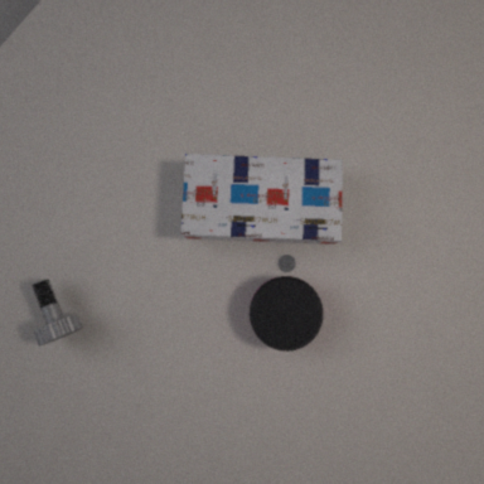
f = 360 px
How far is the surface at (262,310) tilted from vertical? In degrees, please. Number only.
90
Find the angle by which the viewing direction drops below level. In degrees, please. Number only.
84
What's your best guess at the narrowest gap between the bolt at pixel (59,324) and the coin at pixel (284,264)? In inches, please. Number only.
9.6
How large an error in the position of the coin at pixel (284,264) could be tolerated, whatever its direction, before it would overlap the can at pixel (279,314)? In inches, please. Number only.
0.2
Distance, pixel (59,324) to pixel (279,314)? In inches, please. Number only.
9.6
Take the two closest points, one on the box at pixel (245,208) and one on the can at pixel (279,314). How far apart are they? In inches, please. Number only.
1.6
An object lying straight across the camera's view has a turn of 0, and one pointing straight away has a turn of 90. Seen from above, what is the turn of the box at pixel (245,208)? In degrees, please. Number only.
2
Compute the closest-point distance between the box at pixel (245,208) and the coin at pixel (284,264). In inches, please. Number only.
0.6
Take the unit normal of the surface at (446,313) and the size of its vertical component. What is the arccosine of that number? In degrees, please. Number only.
0
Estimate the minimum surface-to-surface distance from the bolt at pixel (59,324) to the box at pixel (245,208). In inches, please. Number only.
6.1
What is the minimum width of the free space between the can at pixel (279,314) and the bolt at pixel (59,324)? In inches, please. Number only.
7.7
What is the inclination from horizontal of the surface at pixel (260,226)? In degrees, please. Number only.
0
